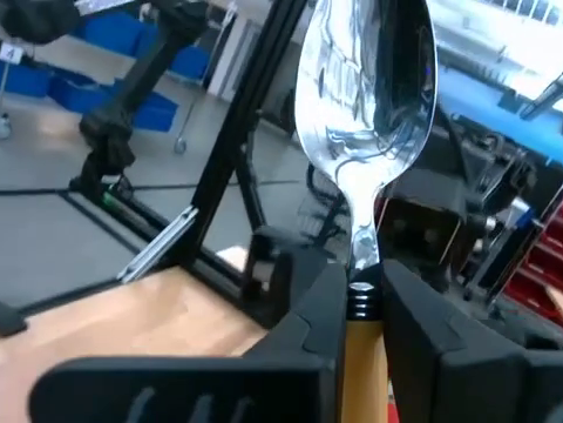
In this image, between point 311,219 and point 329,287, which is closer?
point 329,287

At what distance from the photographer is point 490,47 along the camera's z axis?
385.0 cm

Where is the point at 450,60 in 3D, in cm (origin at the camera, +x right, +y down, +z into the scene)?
(196.5, -174.8, 421.3)

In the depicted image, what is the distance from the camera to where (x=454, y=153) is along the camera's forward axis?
25.2 centimetres

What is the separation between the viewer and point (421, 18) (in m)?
0.124

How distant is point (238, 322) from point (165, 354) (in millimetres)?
136

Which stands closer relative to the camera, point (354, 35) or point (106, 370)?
point (106, 370)

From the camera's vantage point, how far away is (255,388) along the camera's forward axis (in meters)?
0.036

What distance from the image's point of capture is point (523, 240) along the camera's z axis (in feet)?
11.451

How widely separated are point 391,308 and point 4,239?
2.228 metres

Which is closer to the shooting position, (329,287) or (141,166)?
(329,287)

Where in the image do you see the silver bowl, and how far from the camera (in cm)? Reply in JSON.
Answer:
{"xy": [367, 84], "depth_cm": 12.8}

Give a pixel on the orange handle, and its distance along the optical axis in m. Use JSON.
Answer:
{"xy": [364, 341], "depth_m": 0.092}

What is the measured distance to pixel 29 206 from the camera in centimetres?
221.6

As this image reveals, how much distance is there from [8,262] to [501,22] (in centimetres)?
429.8

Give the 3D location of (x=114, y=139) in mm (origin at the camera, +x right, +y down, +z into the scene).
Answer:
(-287, -125, 686)

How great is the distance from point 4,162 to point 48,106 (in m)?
1.633

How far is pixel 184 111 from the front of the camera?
4.678 meters

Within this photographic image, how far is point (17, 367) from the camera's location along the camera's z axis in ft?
1.272
